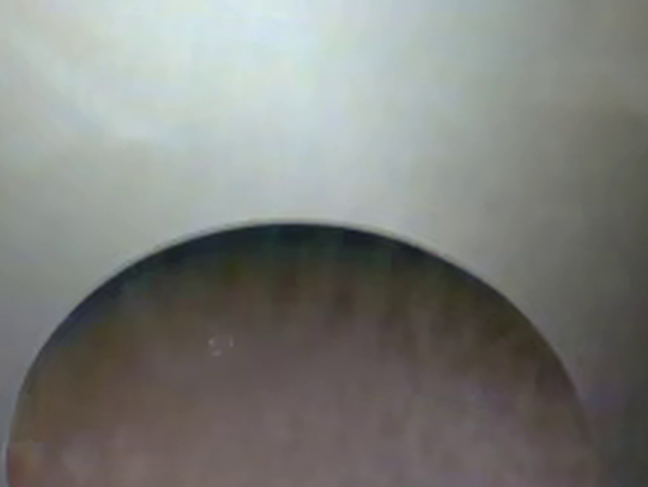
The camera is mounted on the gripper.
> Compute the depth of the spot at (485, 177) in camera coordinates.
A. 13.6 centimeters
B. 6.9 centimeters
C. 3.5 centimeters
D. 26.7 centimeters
B
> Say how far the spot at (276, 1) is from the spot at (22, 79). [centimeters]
1.8 centimeters
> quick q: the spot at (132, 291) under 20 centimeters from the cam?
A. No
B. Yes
B
